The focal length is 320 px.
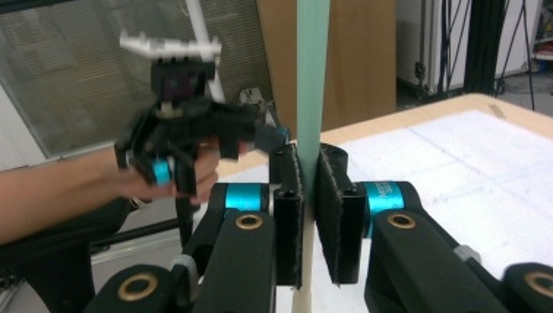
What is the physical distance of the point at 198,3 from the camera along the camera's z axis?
6.191ft

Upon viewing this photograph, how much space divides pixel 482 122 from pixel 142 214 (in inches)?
62.95

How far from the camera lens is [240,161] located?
565 millimetres

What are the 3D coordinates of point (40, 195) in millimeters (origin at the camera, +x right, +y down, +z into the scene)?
(-261, 43, 345)

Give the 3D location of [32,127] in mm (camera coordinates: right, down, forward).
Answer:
(-1880, -220, 2409)

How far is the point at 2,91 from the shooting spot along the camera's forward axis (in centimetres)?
223.3

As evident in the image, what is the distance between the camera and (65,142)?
251.0 centimetres

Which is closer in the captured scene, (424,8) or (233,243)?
(233,243)

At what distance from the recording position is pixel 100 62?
91.34 inches

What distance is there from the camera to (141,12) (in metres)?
2.246

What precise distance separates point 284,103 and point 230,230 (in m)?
1.980

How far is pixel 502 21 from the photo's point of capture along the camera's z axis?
1183 millimetres

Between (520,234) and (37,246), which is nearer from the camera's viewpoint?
(520,234)

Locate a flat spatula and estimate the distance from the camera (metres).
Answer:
(310, 79), 0.085 metres

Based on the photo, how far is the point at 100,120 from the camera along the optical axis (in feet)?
8.188

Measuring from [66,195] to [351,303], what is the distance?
1.046 ft

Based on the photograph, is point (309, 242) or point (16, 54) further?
point (16, 54)

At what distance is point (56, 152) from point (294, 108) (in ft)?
6.491
